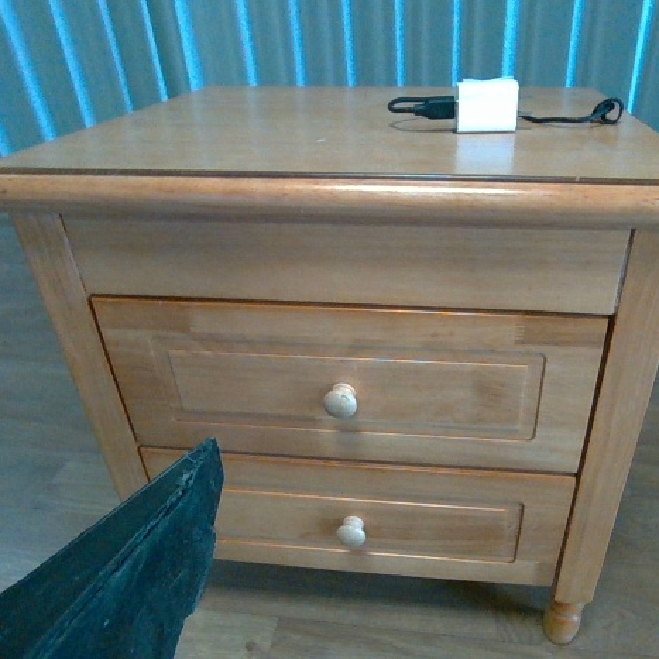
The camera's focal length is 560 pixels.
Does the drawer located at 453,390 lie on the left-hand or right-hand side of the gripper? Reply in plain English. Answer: To grasp the drawer located at 453,390, the jaws have to slide right.
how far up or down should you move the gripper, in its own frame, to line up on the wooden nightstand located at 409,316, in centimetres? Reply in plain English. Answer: In the gripper's own frame, the vertical correction needed to align with the wooden nightstand located at 409,316 is 11.9 centimetres down.
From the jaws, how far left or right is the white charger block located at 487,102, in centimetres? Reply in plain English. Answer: Seen from the wrist camera, the white charger block located at 487,102 is offset from the fingertips by 6.1 centimetres to the right.
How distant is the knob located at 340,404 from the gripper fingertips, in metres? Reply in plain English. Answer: Straight-line range from the fingertips to the knob located at 340,404: 0.325 metres.
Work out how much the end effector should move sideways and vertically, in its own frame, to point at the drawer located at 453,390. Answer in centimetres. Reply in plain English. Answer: The alignment correction needed for the drawer located at 453,390 in gripper coordinates is 3.4 centimetres to the right and 18.1 centimetres down.
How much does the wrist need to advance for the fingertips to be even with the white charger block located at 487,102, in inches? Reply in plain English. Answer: Ignoring sideways offset, the white charger block located at 487,102 is ahead of the fingertips along the gripper's pointing direction by 15.0 inches.
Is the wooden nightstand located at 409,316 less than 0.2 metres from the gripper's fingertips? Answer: no
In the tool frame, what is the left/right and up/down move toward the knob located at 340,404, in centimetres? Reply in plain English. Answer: To center the knob located at 340,404 on the tool axis, the gripper moves 5.0 centimetres to the left and 19.0 centimetres down.
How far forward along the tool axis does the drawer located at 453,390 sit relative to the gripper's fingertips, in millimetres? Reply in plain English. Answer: Depth-wise, along the approach, the drawer located at 453,390 lies in front of the fingers by 265 millimetres.
